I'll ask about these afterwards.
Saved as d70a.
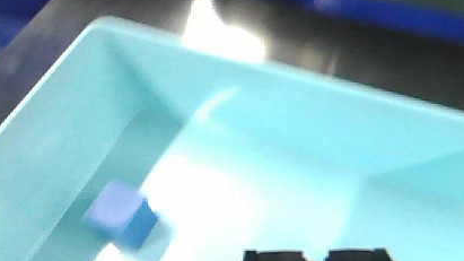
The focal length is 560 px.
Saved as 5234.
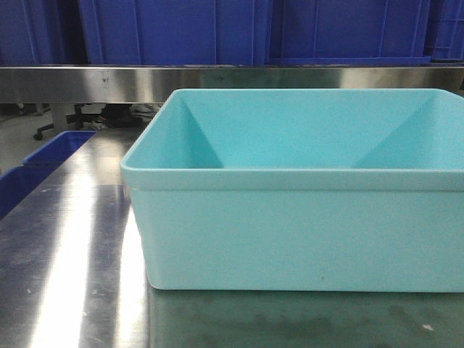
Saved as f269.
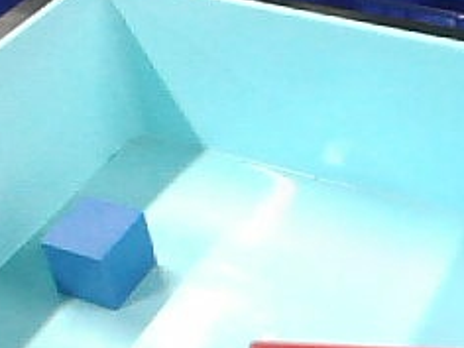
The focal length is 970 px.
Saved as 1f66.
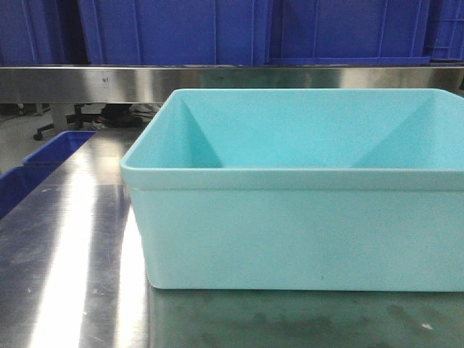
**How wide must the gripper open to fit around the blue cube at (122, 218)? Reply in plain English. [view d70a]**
Close to 46 millimetres.

